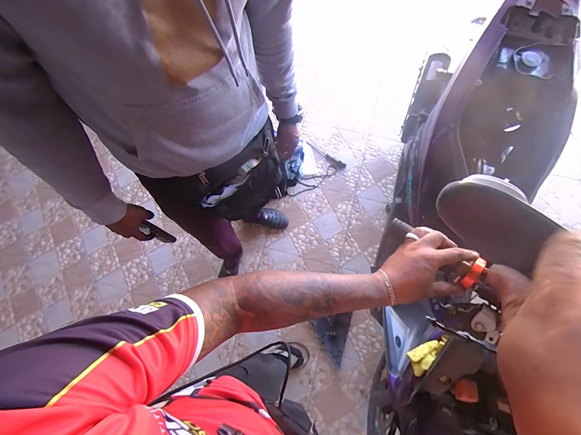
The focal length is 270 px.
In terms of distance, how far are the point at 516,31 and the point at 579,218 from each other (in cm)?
112.1

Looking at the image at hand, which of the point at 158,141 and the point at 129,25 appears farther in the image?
the point at 158,141

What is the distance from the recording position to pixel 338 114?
167.1 centimetres

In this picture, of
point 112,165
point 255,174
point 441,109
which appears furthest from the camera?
point 112,165

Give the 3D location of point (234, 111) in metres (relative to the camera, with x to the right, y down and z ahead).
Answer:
(-0.094, -0.179, 0.458)

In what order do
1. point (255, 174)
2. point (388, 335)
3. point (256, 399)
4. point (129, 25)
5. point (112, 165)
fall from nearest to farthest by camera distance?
point (129, 25) < point (256, 399) < point (255, 174) < point (388, 335) < point (112, 165)

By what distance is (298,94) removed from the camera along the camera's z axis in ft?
4.797

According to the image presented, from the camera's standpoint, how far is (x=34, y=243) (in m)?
1.343

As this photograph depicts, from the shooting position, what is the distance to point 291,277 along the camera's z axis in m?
0.393

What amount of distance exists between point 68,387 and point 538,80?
129.4cm

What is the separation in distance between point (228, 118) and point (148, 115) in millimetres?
125

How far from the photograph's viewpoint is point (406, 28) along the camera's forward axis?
5.198 feet

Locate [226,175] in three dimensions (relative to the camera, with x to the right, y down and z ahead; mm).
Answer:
(-148, -97, 628)

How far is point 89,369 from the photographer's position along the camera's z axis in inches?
8.22

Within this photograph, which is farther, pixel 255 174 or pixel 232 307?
pixel 255 174

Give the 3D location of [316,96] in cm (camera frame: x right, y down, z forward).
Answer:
(14.5, -69.1, 154.8)

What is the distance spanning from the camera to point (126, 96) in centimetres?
44.7

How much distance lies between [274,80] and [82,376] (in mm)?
622

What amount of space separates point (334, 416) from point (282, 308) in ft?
3.652

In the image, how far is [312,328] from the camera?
1289 millimetres

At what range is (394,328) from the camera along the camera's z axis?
79.7 cm

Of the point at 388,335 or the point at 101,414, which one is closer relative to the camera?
the point at 101,414

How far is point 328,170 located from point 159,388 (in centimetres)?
136.2
